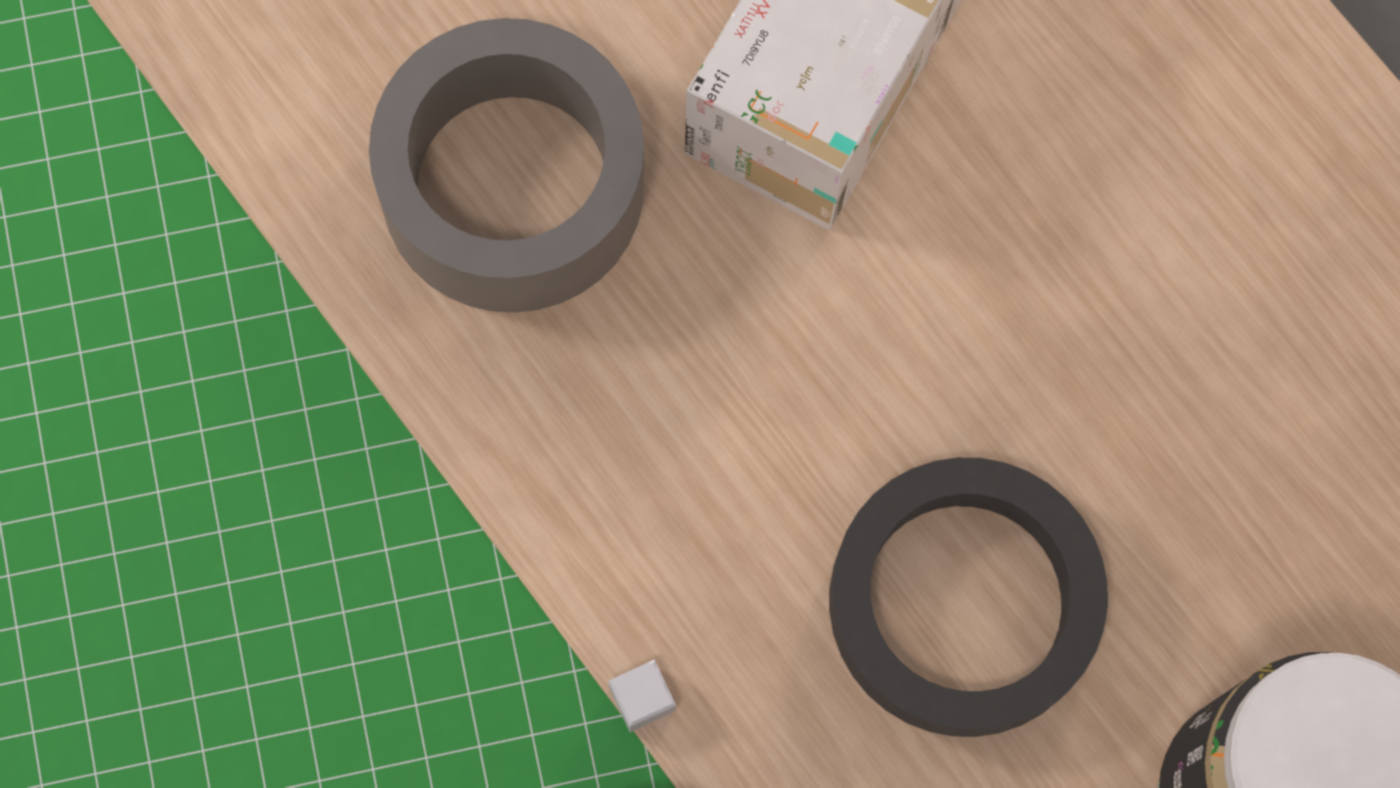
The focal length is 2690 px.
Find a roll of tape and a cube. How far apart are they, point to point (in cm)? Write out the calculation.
Roll of tape: at (1021, 508), depth ≈ 103.1 cm
Cube: at (642, 695), depth ≈ 101.5 cm
Gap in the image plane ≈ 16.1 cm
Depth gap = 103.1 − 101.5 = 1.6 cm
Total distance = √(gap in the image plane² + depth gap²) = √(16.1² + 1.6²) = 16.2 cm
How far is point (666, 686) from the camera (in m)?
1.02
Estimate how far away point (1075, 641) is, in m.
1.02
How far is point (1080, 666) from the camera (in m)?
1.02
